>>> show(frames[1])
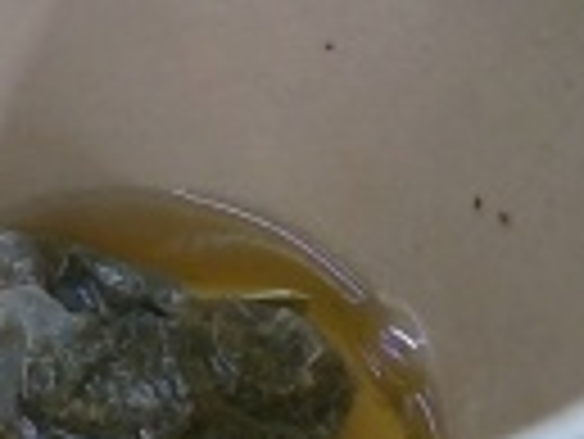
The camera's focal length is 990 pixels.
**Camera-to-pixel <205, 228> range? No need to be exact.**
Roughly 144 millimetres.

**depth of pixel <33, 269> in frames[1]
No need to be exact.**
I'd estimate 127 millimetres.

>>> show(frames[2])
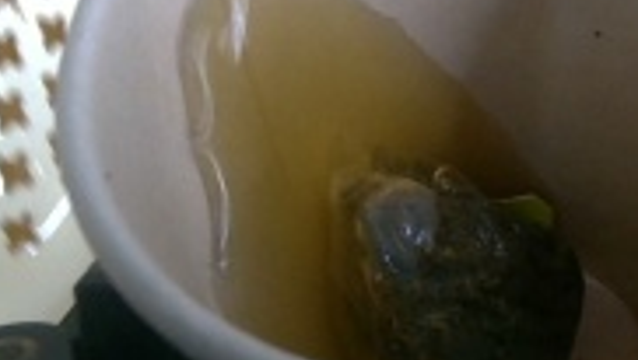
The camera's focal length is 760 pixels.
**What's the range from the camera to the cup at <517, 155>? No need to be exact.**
It's about 138 millimetres away.

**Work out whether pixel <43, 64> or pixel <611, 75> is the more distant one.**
Pixel <43, 64> is deeper.

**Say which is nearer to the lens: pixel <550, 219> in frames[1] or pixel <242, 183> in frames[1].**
Pixel <550, 219> in frames[1], by the look of it.

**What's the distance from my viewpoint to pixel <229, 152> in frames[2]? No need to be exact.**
94 millimetres from the camera.

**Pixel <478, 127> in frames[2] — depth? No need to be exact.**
Approximately 133 millimetres.

